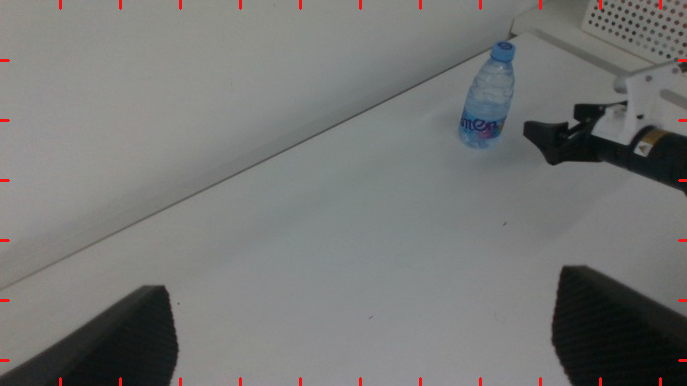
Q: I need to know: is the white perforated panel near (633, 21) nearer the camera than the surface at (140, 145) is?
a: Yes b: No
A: b
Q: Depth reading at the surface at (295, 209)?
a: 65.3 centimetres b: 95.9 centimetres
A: a
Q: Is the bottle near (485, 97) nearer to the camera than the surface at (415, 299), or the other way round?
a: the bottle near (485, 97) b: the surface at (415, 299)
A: b
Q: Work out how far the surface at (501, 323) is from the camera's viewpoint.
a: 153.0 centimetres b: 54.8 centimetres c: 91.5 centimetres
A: b
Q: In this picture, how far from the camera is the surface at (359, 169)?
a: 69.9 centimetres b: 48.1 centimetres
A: a
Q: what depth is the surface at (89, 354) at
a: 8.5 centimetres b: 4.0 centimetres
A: a
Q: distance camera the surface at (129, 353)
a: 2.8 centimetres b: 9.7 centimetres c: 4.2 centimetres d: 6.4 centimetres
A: b
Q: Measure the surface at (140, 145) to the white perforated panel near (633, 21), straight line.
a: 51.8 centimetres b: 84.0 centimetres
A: b
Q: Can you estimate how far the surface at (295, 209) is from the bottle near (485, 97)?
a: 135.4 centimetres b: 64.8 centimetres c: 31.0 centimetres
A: c
